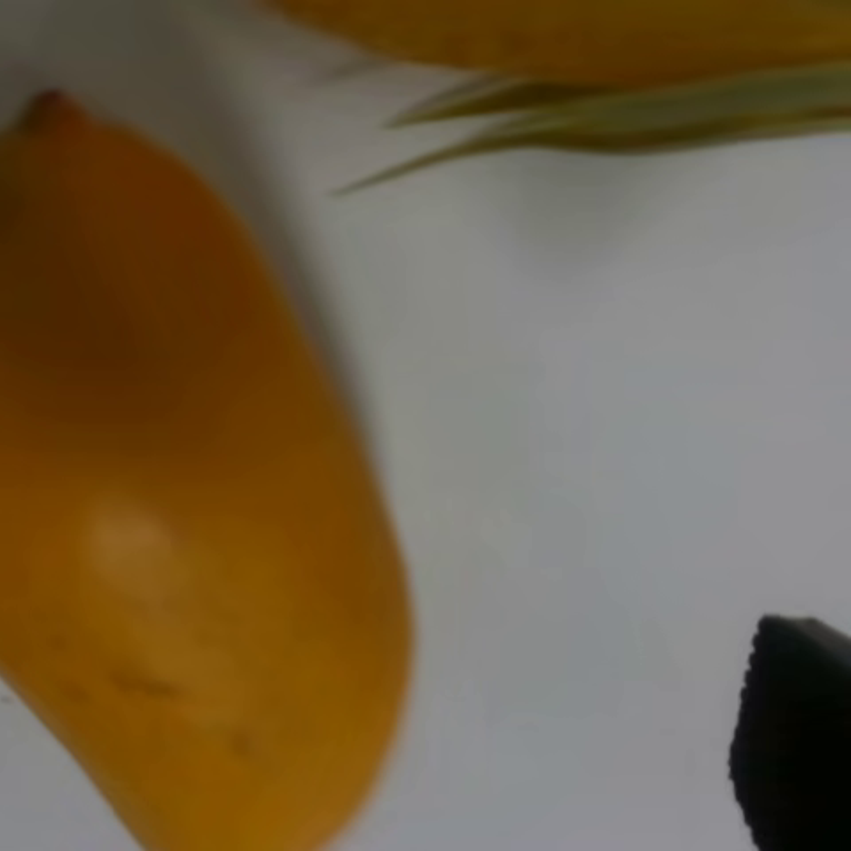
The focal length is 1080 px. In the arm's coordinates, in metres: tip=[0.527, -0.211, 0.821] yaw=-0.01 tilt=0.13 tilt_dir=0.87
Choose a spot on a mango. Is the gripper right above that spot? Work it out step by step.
Mango: pixel (124, 479)
Spot straight below the gripper: (289, 615)
Error right in the picture ~ -0.020 m
Error up in the picture ~ 0.021 m
Picture right, in the arm's axes = (cos(yaw), sin(yaw)) = (cos(-0.01), sin(-0.01)) = (1.000, -0.010)
Picture up, in the arm's axes = (-sin(yaw), cos(yaw)) = (0.010, 1.000)
Move = error right * picture right + error up * picture up = -0.020 * (1.000, -0.010) + 0.021 * (0.010, 1.000) = (-0.020, 0.021) m
Target = tip + move = (0.527, -0.211) + (-0.020, 0.021) = (0.507, -0.190) m
Distance to move = sqrt((-0.020)**2 + 0.021**2) = 0.029 m
Lined up (within 0.02 m)? 0.029 >= 0.02, so no
